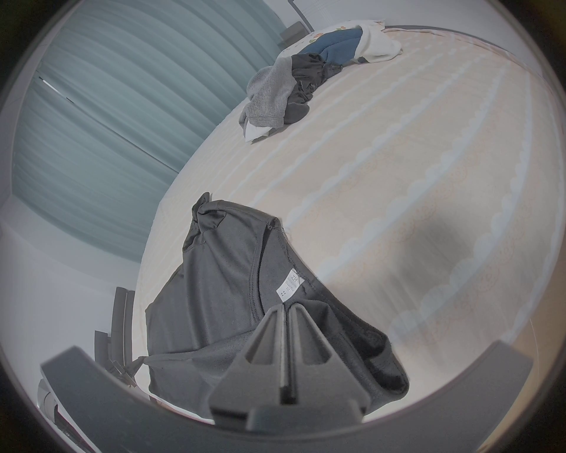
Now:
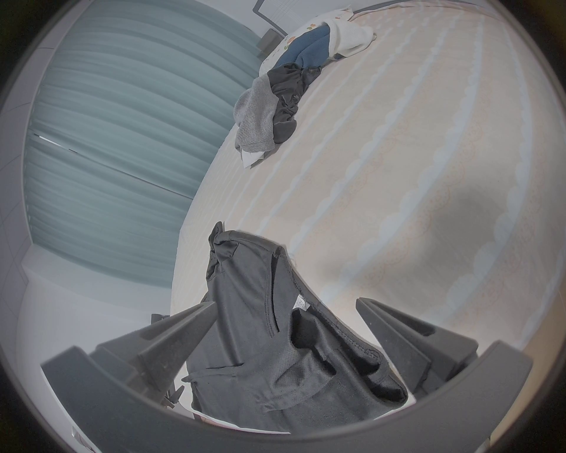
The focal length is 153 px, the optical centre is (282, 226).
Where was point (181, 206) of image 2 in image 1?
[166, 179]
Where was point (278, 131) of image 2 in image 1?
[290, 111]
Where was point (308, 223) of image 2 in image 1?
[310, 198]
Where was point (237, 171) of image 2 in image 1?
[235, 146]
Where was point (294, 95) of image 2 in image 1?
[312, 84]
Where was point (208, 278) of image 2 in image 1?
[185, 249]
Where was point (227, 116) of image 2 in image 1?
[233, 96]
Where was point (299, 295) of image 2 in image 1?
[292, 270]
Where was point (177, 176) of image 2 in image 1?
[169, 146]
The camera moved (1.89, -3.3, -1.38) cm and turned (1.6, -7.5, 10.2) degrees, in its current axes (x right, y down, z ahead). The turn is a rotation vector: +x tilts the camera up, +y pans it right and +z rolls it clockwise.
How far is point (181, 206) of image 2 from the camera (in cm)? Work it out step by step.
Match in image 1: (166, 179)
Lens distortion: too large to triangulate
Depth by eye ≈ 147.3 cm
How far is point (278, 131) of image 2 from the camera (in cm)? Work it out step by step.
Match in image 1: (290, 111)
Lens distortion: too large to triangulate
Depth by eye ≈ 28.7 cm
